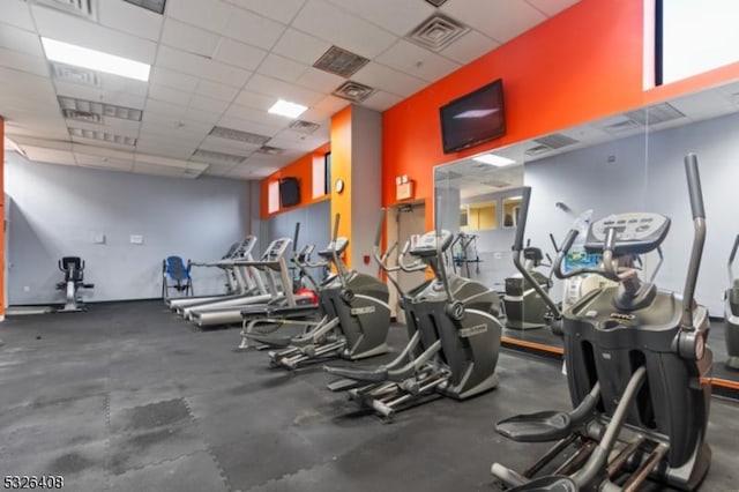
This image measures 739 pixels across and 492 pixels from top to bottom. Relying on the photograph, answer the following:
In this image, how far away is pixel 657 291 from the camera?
197 centimetres

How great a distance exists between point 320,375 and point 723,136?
4.41 m

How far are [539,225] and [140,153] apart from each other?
903cm

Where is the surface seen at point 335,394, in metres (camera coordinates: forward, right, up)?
(3.12, -0.29, -1.27)

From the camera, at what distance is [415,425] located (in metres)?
2.53

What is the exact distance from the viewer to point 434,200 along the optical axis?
563cm

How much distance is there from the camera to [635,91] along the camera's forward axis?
11.5ft

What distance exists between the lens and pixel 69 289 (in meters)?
8.47

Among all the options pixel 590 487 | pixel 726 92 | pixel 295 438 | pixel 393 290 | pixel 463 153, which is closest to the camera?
pixel 590 487

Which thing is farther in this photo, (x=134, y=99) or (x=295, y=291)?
(x=295, y=291)

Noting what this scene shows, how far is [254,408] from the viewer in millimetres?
2854

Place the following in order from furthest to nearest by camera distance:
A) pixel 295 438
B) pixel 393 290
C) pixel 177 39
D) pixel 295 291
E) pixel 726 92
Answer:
pixel 295 291 → pixel 393 290 → pixel 177 39 → pixel 726 92 → pixel 295 438

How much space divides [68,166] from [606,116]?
12.0m

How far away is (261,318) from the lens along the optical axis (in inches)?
204

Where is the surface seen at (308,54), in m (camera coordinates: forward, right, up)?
(4.80, -0.80, 2.52)

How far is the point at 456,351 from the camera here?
2.89 m

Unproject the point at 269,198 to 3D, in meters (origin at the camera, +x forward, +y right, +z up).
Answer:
(11.49, -3.15, 1.51)

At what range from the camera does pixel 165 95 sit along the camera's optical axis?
5871 millimetres

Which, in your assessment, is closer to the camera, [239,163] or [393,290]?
[393,290]

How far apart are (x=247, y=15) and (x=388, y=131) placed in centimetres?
313

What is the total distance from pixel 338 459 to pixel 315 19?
4285mm

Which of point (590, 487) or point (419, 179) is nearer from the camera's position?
point (590, 487)

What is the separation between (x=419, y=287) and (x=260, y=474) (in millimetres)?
2028
